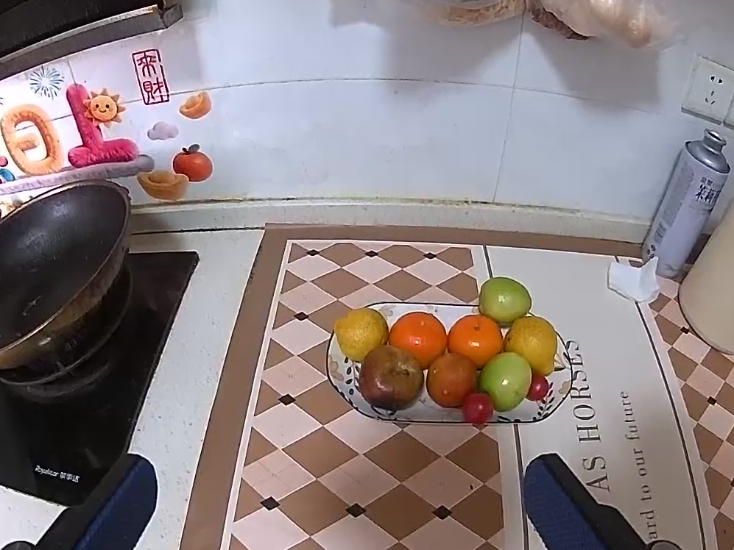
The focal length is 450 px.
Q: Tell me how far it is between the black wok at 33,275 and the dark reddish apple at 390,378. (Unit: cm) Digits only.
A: 51.8
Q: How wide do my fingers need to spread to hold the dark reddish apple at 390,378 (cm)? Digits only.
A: 6.3
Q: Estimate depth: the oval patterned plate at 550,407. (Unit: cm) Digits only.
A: 43.2
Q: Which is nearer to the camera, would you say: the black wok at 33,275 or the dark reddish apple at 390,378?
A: dark reddish apple
